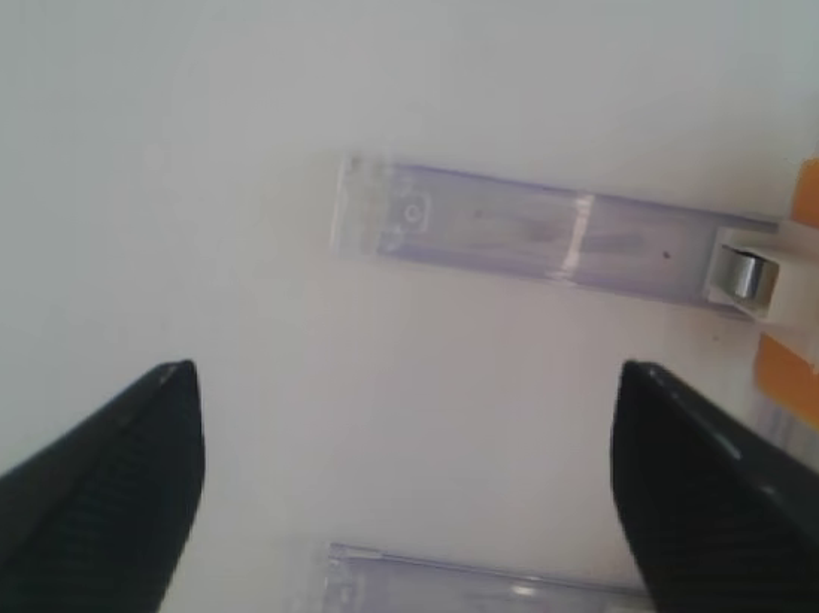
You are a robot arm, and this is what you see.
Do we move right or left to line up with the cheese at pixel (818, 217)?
right
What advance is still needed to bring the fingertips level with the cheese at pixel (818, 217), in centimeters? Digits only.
11.6
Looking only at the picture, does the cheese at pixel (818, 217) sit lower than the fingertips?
no
